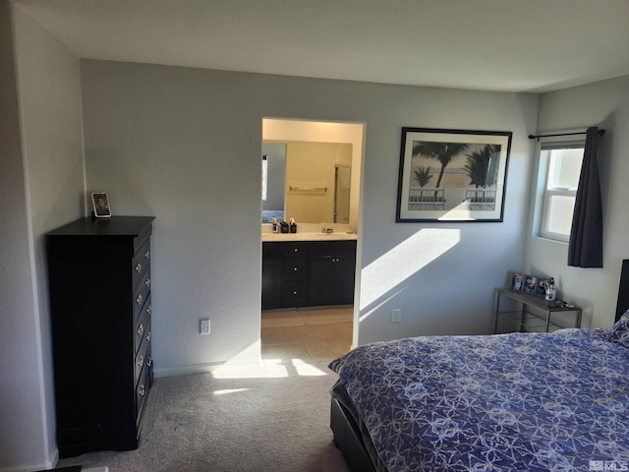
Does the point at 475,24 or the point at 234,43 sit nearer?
the point at 475,24

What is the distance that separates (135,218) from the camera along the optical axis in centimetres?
309

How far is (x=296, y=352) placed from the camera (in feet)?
13.1

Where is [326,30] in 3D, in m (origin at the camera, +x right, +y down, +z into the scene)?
(0.06, -1.06, 2.26)

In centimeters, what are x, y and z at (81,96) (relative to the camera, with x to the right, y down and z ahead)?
(-163, -97, 304)

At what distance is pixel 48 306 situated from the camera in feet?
7.87

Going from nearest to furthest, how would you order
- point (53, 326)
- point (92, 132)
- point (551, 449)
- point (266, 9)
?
point (551, 449)
point (266, 9)
point (53, 326)
point (92, 132)

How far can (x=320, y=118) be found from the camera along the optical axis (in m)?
3.50

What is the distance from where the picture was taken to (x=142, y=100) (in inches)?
124

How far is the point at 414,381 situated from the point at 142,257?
1.87 metres

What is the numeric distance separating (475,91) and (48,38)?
319cm

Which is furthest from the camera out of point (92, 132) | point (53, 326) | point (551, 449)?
point (92, 132)

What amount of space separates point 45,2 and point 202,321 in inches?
91.1

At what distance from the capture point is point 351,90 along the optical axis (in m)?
3.55

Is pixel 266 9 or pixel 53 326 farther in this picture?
pixel 53 326

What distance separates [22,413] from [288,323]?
8.90 ft

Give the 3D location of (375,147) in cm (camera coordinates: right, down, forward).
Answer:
(52, -75, 367)

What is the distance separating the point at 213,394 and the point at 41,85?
228 cm

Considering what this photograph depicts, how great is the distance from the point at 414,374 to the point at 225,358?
6.30ft

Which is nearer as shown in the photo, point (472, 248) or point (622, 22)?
point (622, 22)

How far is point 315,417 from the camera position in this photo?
297 centimetres

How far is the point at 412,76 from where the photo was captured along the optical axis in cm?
329

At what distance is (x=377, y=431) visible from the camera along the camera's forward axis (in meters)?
1.92
